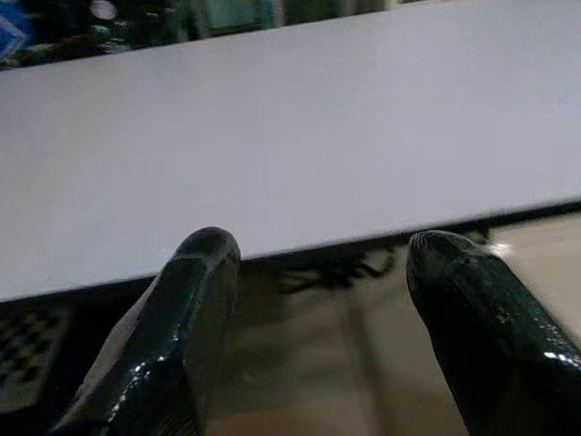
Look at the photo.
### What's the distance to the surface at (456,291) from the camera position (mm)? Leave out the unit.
73

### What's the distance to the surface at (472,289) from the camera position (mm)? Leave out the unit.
69

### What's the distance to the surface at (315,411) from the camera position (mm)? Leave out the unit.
800

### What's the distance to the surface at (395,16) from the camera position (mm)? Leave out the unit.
864

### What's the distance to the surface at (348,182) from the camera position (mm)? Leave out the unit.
283

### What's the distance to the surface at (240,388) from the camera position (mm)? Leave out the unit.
841

